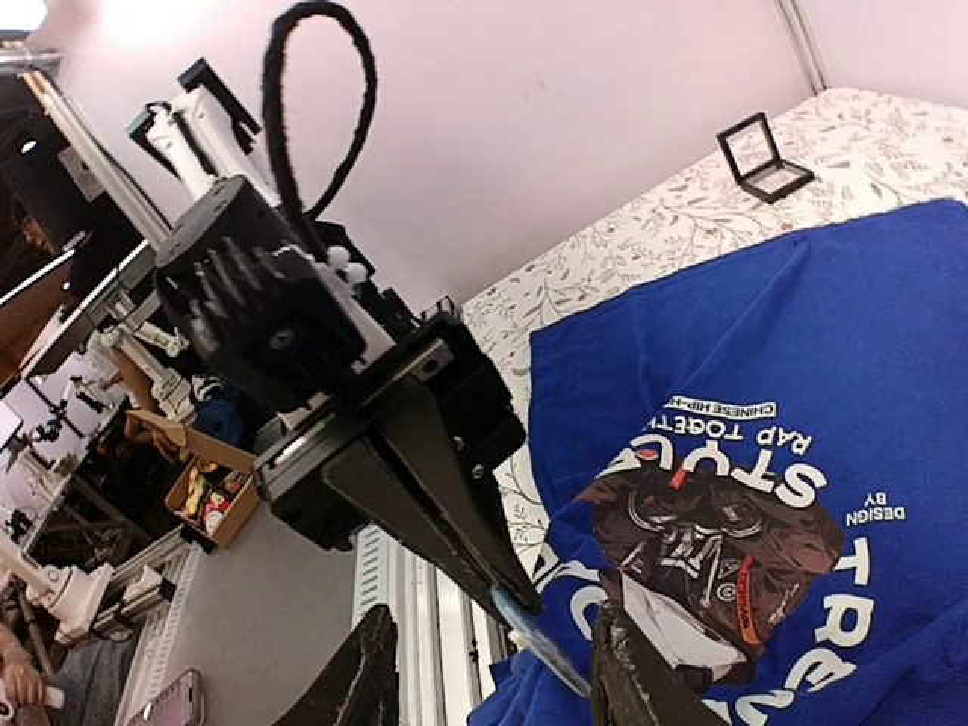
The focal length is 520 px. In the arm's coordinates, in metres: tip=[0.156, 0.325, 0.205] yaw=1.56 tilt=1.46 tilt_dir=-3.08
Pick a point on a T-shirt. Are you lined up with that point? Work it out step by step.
T-shirt: pixel (775, 389)
Going straight down, the gripper lands: below the image
Error right in the image: about 0.119 m
Error up in the image: about 0.211 m
Image right, in the arm's axes = (cos(yaw), sin(yaw)) = (cos(1.56), sin(1.56)) = (0.011, 1.000)
Image up, in the arm's axes = (-sin(yaw), cos(yaw)) = (-1.000, 0.011)
Move = error right * image right + error up * image up = 0.119 * (0.011, 1.000) + 0.211 * (-1.000, 0.011) = (-0.210, 0.121) m
Goal = tip + move = (0.156, 0.325) + (-0.210, 0.121) = (-0.054, 0.446) m
Length of the move = sqrt((-0.210)^2 + 0.121^2) = 0.242 m
Lined up (within 0.02 m)? 0.242 >= 0.02, so no
